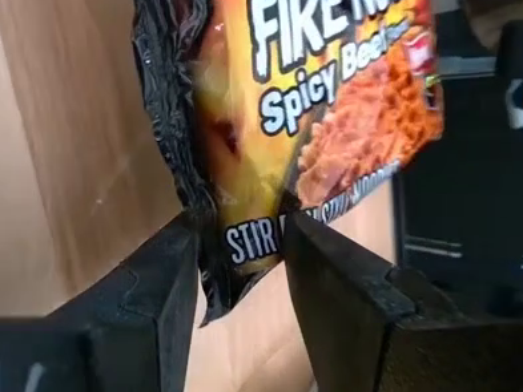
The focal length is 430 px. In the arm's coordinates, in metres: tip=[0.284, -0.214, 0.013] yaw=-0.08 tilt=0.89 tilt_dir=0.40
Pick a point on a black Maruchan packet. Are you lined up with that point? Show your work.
Black Maruchan packet: pixel (286, 40)
Where the gripper would land if lowered straight down: (246, 236)
Gap right in the picture ≈ 0.000 m
Gap up in the picture ≈ 0.047 m
Picture right, in the arm's axes = (cos(yaw), sin(yaw)) = (cos(-0.08), sin(-0.08)) = (0.997, -0.080)
Picture up, in the arm's axes = (-sin(yaw), cos(yaw)) = (0.080, 0.997)
Move = gap right · picture right + gap up · picture up = 0.000 · (0.997, -0.080) + 0.047 · (0.080, 0.997) = (0.004, 0.047) m
Goal = tip + move = (0.284, -0.214) + (0.004, 0.047) = (0.288, -0.167) m
Length of the move = √(0.004² + 0.047²) = 0.047 m
Lined up (within 0.02 m)? 0.047 ≥ 0.02, so no
